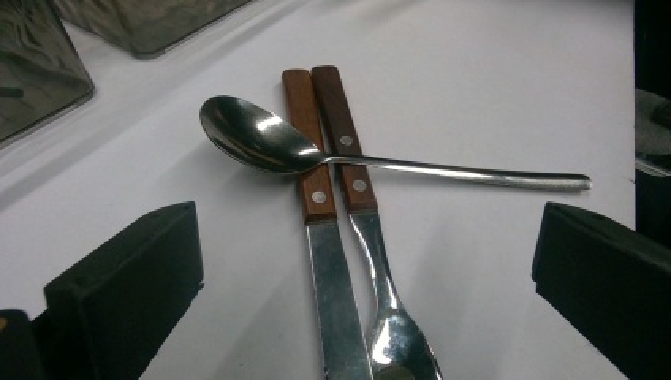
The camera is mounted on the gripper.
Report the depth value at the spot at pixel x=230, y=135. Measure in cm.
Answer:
13.0
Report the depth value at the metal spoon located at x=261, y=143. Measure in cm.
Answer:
13.8
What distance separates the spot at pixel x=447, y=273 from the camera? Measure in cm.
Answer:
13.8
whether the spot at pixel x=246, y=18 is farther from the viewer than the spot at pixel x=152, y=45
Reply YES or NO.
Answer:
YES
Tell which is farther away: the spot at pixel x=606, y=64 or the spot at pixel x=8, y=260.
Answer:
spot at pixel x=606, y=64
